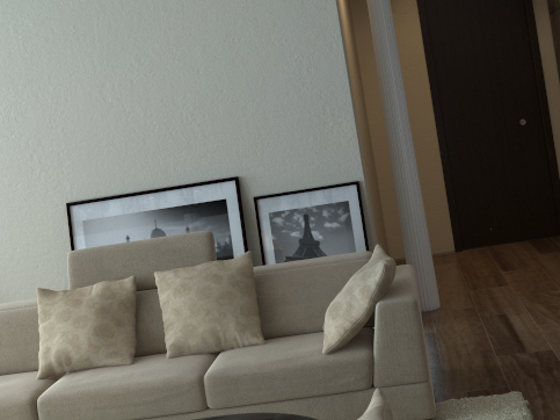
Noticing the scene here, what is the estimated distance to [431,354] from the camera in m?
5.90

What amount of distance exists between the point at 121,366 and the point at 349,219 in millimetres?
2154

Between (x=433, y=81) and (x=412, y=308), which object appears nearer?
(x=412, y=308)

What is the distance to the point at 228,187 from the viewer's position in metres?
6.77

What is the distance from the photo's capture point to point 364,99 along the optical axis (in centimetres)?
954

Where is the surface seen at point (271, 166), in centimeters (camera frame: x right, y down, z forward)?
(-5, -29, 675)

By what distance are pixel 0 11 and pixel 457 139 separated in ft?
14.8

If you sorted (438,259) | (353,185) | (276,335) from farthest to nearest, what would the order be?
(438,259)
(353,185)
(276,335)

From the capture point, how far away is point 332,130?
668 centimetres

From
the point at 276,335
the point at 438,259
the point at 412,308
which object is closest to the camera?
the point at 412,308

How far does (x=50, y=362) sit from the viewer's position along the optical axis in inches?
199

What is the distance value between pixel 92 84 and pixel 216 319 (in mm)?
2455

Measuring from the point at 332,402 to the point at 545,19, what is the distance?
5.78 m

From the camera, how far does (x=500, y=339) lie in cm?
600

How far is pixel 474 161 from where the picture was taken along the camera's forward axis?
31.4 feet

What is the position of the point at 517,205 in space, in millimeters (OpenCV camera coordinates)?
(2210, -40, 9576)

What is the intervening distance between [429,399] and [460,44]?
5555mm

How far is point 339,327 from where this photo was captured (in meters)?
4.63

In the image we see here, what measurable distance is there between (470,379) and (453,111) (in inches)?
185

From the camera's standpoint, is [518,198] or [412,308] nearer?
[412,308]

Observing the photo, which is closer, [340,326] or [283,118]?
[340,326]

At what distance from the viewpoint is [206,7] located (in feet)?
22.0

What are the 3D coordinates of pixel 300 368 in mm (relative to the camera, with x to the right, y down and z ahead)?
(92, 700, 4598)
